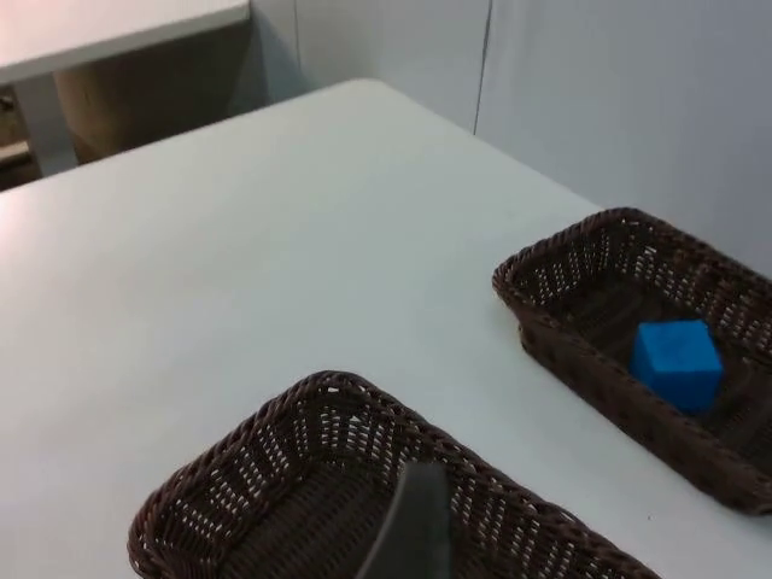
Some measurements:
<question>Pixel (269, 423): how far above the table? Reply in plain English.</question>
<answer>Pixel (269, 423) is 5.8 cm above the table.</answer>
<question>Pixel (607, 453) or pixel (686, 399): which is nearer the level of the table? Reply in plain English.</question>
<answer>The one that's lower is pixel (607, 453).</answer>
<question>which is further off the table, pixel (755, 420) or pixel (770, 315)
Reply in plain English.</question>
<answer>Of pixel (755, 420) and pixel (770, 315), pixel (770, 315) is higher.</answer>
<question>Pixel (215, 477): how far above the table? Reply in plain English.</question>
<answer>Pixel (215, 477) is 5.2 cm above the table.</answer>
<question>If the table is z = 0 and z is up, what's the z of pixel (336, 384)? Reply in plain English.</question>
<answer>Measured up from the table, pixel (336, 384) is at 6.2 cm.</answer>
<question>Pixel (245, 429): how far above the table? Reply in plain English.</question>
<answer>Measured up from the table, pixel (245, 429) is at 6.2 cm.</answer>
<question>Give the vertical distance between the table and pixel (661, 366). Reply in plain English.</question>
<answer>Pixel (661, 366) is 6.8 cm above the table.</answer>
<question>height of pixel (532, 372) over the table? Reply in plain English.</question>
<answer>Pixel (532, 372) is 0.0 cm above the table.</answer>
